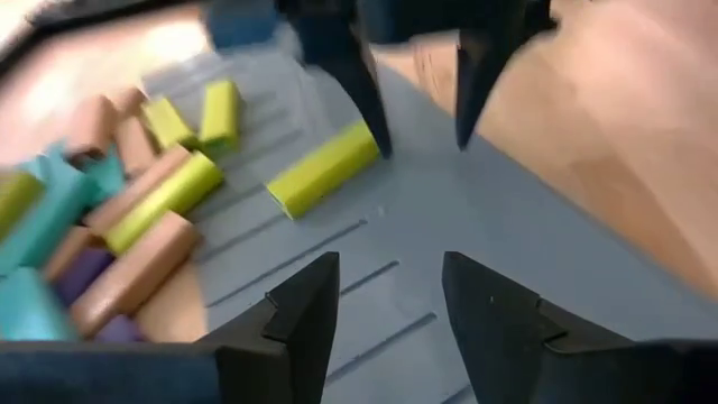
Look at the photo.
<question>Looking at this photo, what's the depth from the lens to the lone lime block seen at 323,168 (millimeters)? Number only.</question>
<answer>222</answer>
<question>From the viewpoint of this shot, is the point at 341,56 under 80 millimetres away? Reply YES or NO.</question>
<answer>NO</answer>
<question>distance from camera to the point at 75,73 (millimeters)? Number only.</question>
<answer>426</answer>
